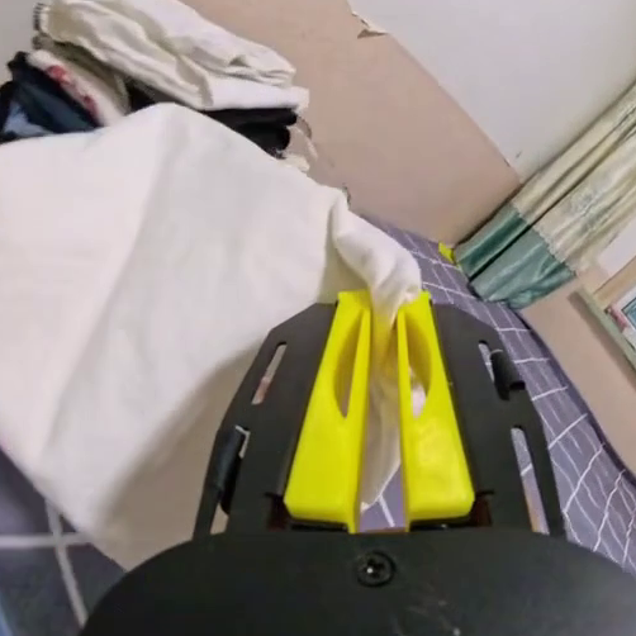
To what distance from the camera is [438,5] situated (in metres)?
0.978

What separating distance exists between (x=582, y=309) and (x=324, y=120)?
2.004 m

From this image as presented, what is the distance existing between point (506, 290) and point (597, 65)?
5.195 ft

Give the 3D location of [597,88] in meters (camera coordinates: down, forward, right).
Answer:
(-1.447, 1.435, 1.663)

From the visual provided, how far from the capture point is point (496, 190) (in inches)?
79.26

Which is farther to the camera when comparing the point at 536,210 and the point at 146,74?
the point at 536,210

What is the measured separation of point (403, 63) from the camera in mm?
1178

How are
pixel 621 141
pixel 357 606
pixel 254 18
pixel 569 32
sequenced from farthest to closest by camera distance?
pixel 621 141 > pixel 569 32 > pixel 254 18 > pixel 357 606

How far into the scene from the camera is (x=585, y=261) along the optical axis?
1874mm

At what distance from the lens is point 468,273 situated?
2173 mm

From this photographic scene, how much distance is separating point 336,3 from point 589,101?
179.2 centimetres

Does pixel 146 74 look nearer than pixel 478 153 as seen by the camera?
Yes

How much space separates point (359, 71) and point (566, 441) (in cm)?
201.7

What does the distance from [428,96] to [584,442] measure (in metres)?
2.061

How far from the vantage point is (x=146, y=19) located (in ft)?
1.280

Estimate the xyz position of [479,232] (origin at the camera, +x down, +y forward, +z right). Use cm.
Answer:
(-57.0, 213.6, 106.0)

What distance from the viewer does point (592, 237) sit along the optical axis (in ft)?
5.906

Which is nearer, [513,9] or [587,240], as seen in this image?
[513,9]

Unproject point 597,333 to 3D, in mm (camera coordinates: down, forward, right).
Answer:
(134, 1843, 1813)

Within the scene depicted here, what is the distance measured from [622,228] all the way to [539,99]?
103.5 centimetres

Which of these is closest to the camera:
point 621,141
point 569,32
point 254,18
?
point 254,18

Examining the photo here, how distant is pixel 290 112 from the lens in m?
0.615

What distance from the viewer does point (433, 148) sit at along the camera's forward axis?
62.89 inches
